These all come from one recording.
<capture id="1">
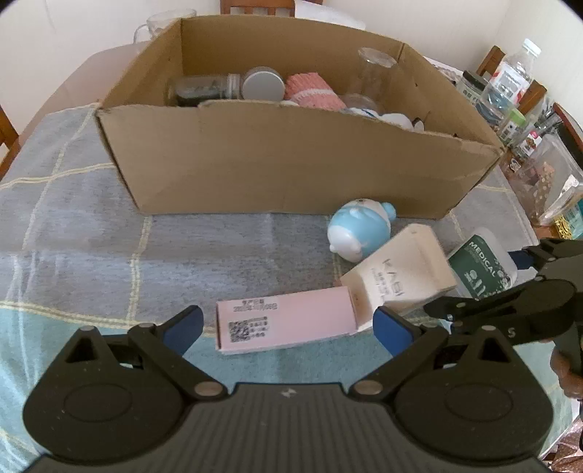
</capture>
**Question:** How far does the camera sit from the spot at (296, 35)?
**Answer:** 24.4 cm

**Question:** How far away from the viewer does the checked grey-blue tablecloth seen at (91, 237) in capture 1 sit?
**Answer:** 18.0 cm

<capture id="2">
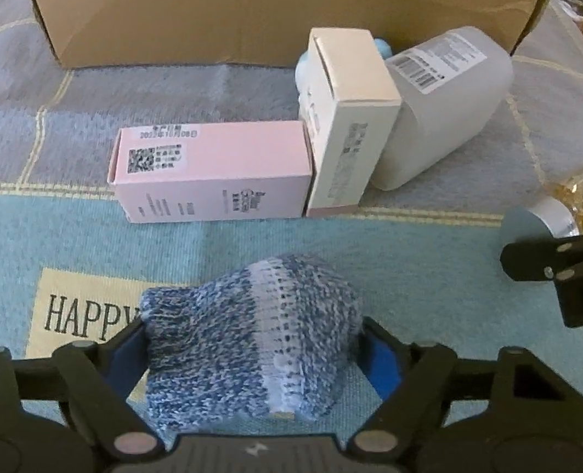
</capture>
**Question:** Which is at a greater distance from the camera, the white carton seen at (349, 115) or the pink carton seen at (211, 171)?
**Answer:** The pink carton

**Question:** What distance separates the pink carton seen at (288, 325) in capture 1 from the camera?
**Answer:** 13.9 cm

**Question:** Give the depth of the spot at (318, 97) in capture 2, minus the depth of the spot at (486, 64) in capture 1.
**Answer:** -66.4 cm

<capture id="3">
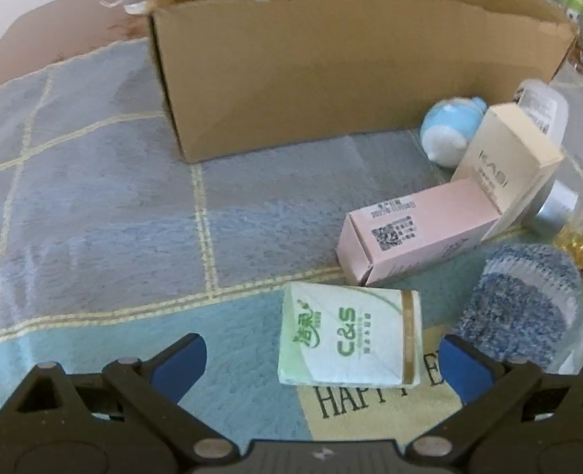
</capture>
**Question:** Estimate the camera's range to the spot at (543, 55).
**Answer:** 19.7 cm

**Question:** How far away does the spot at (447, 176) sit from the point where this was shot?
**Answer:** 22.5 cm

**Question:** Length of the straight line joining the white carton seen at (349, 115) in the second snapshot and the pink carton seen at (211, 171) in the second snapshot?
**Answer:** 5.5 cm

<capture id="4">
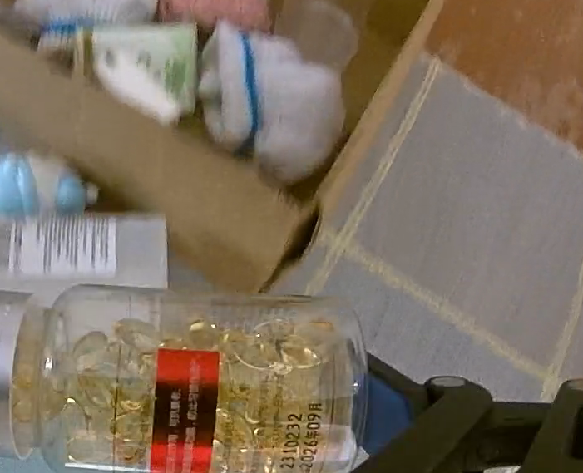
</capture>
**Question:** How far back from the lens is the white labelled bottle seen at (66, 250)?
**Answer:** 22.3 cm

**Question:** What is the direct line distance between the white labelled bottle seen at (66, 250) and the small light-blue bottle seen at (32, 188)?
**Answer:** 4.6 cm

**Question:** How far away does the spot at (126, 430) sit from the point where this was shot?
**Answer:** 10.1 cm

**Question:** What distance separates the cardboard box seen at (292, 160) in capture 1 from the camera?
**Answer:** 15.7 cm

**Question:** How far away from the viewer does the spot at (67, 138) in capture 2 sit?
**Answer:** 19.2 cm

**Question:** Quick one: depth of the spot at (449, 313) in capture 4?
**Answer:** 32.2 cm

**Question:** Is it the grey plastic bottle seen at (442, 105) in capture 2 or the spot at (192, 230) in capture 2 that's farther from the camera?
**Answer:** The spot at (192, 230) in capture 2

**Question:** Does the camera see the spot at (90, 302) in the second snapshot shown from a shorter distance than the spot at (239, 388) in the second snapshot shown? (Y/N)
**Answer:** N

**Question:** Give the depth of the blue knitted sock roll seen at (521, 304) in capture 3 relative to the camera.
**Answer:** 14.3 cm

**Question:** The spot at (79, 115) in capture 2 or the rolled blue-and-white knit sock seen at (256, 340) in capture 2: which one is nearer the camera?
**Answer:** The rolled blue-and-white knit sock seen at (256, 340) in capture 2

